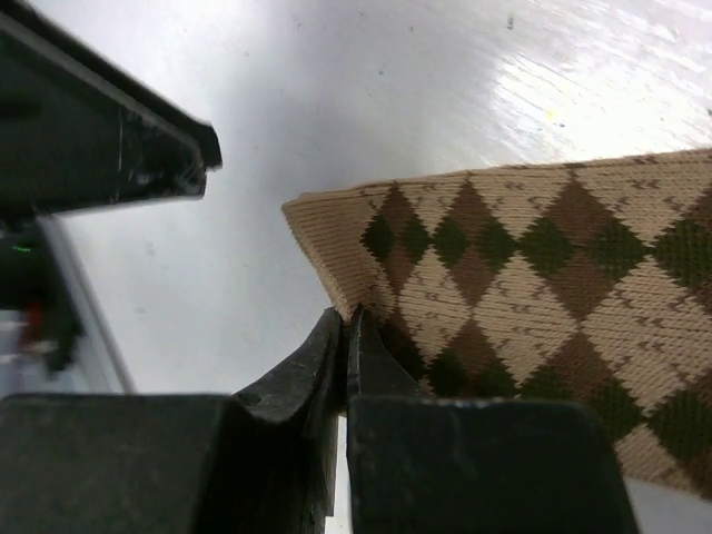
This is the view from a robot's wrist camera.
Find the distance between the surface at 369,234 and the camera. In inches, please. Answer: 5.8 in
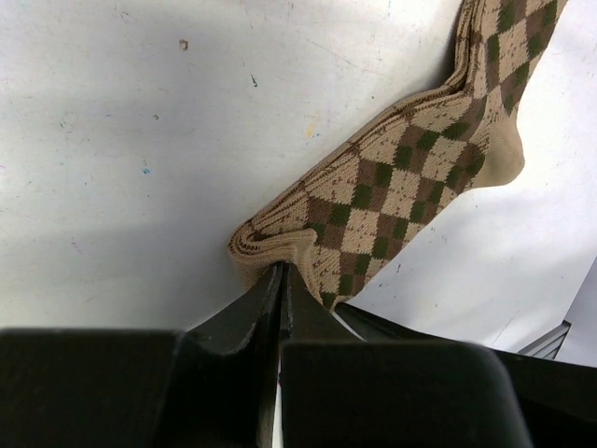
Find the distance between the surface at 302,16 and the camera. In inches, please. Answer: 5.0 in
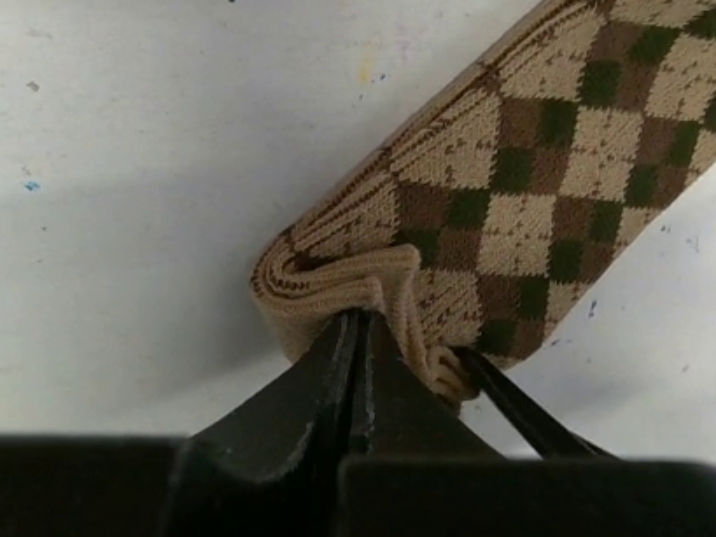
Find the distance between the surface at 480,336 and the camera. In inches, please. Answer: 7.1 in
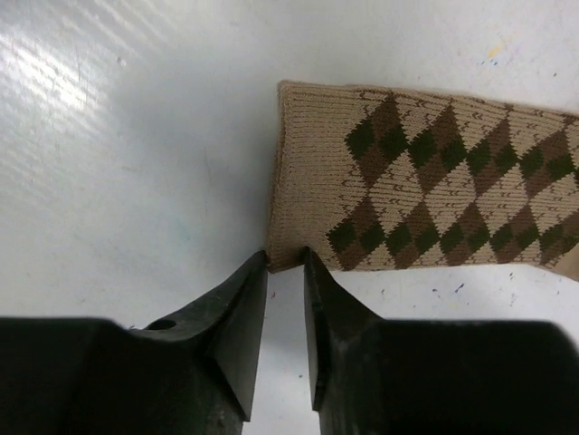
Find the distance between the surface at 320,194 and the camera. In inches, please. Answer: 5.4 in
